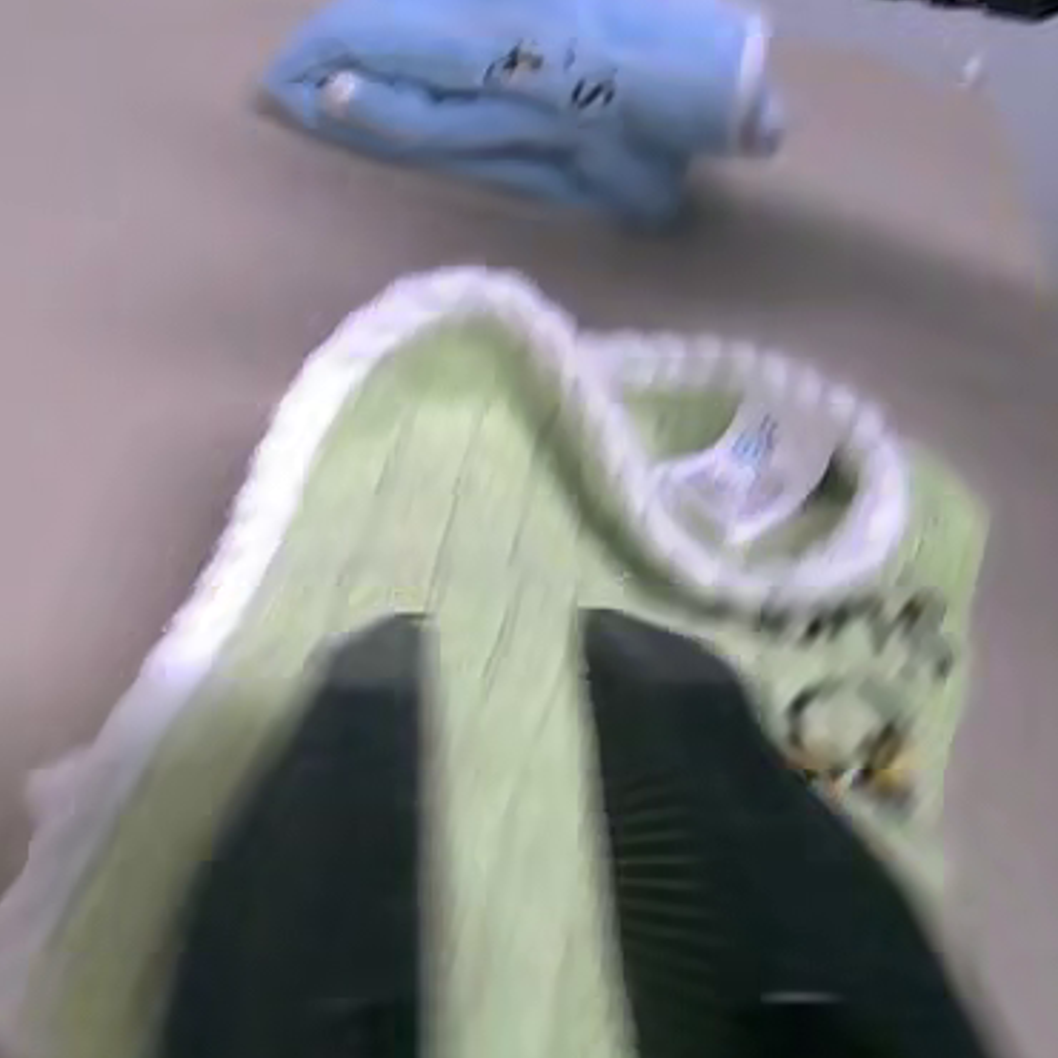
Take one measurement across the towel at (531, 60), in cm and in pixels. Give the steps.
Real span ≈ 15.9 cm
Endpoints: (329, 6), (779, 126)
Span in the image = √((779 - 329)² + (126 - 6)²) = 466 px
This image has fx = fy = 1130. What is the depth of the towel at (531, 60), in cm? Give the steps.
Distance from the camera = focal length × real span / span in the image = 1130 × 15.9 / 466 = 38.6 cm
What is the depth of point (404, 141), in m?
0.38
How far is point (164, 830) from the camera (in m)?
0.13
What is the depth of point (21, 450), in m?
0.25
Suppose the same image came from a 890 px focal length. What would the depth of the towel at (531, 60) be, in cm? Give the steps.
Distance from the camera = focal length × real span / span in the image = 890 × 15.9 / 466 = 30.4 cm
